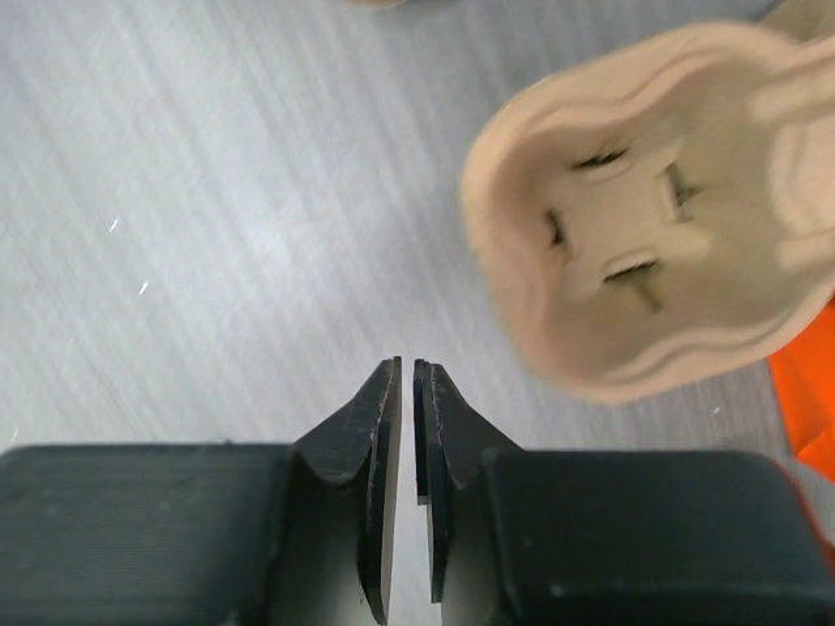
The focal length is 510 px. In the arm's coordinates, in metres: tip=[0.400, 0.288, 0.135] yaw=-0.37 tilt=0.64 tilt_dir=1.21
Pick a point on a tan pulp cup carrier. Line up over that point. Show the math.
Tan pulp cup carrier: pixel (647, 194)
Going straight down, the gripper lands at: (415, 295)
Gap right in the picture: about 0.085 m
Gap up in the picture: about 0.052 m
Picture right, in the arm's axes = (cos(yaw), sin(yaw)) = (cos(-0.37), sin(-0.37)) = (0.932, -0.362)
Picture up, in the arm's axes = (-sin(yaw), cos(yaw)) = (0.362, 0.932)
Move = gap right * picture right + gap up * picture up = 0.085 * (0.932, -0.362) + 0.052 * (0.362, 0.932) = (0.098, 0.018) m
Target = tip + move = (0.400, 0.288) + (0.098, 0.018) = (0.498, 0.306) m
Length of the move = sqrt(0.098^2 + 0.018^2) = 0.100 m
Lined up before moving (within 0.02 m)? 0.100 >= 0.02, so no
